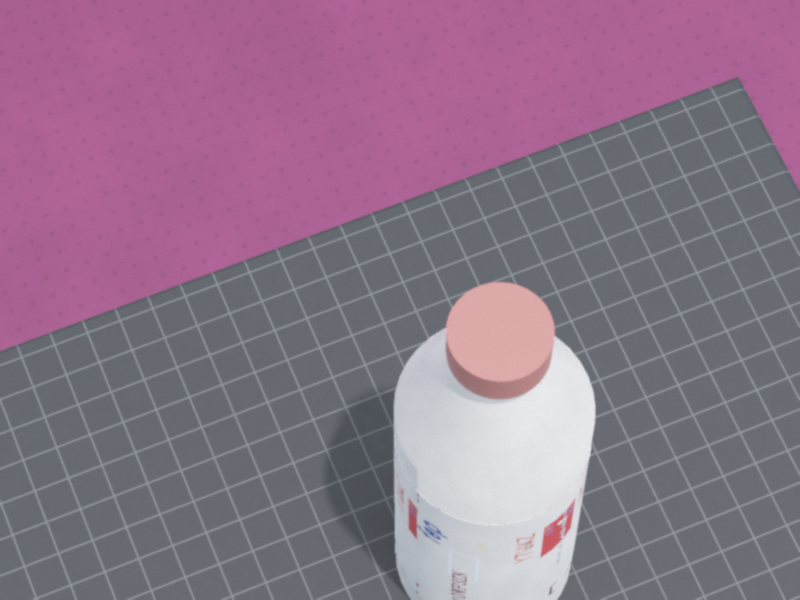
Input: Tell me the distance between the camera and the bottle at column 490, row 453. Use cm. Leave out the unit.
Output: 76.2
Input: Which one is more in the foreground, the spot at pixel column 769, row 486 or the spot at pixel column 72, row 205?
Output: spot at pixel column 769, row 486
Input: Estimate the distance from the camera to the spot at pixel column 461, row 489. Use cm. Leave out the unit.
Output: 77.4
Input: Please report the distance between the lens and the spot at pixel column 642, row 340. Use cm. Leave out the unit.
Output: 93.7
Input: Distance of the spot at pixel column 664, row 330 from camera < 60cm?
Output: no
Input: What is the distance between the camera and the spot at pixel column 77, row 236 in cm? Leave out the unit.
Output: 166.7
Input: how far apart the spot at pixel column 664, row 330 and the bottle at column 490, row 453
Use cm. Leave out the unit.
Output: 19.1
